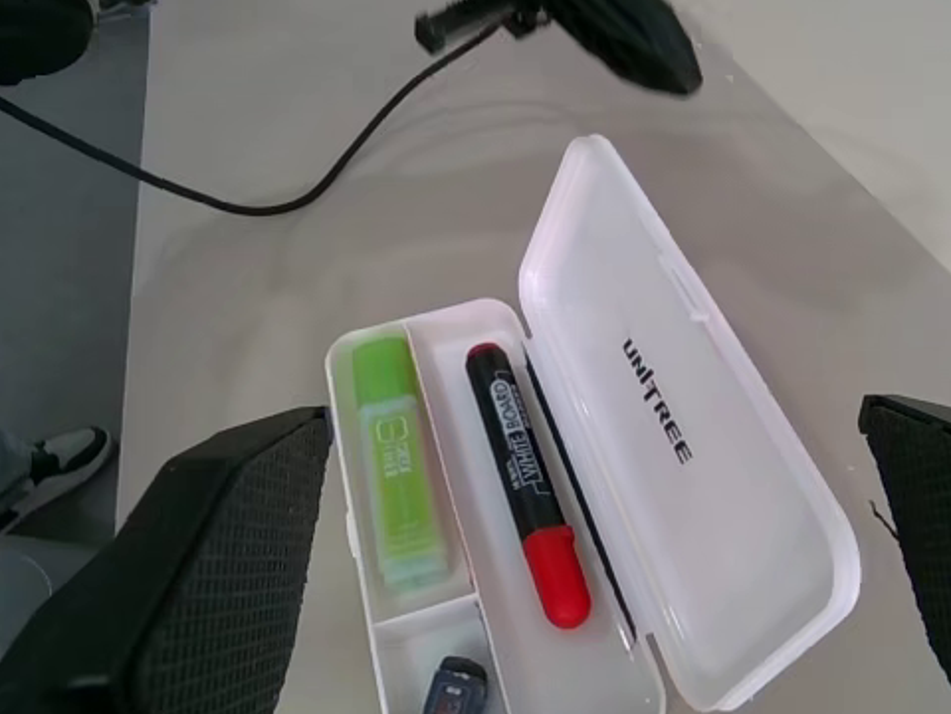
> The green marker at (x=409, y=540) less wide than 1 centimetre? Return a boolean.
false
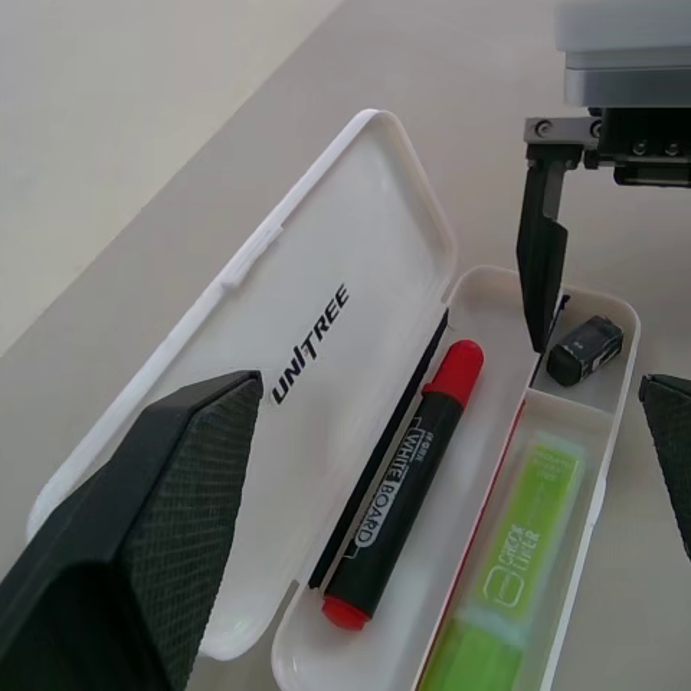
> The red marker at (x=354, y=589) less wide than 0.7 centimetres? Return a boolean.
false
